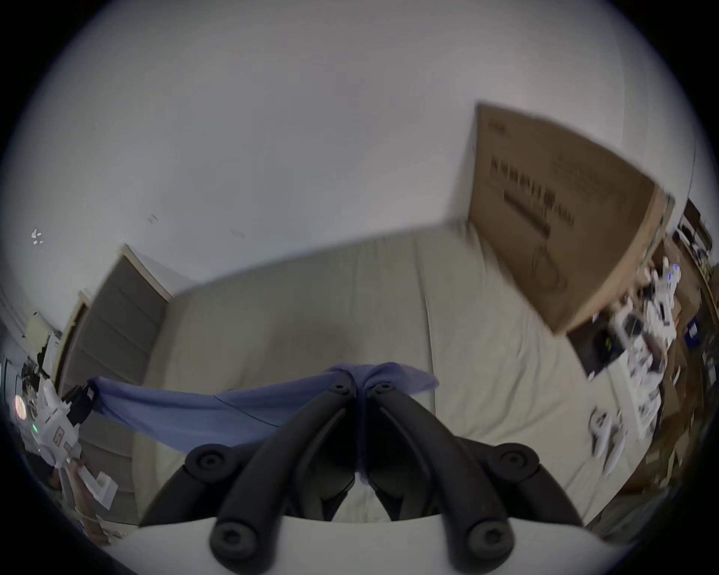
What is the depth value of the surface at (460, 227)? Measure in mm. Somewhere near 752 mm.
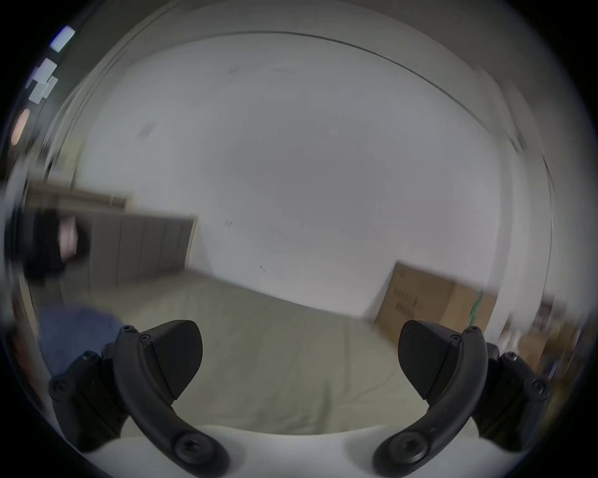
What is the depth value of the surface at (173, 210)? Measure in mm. Somewhere near 1190 mm.
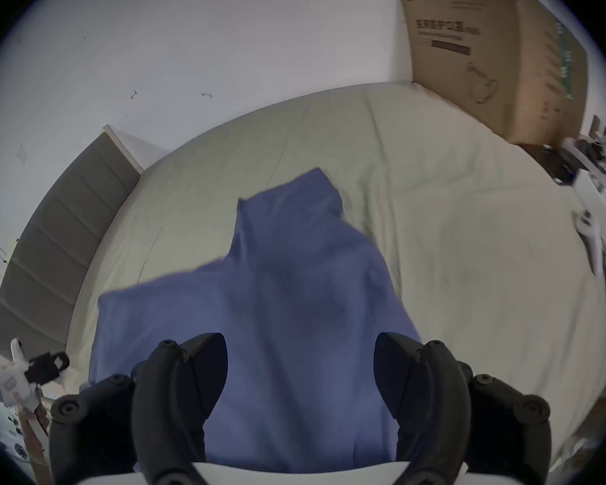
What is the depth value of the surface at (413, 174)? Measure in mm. Somewhere near 299 mm.
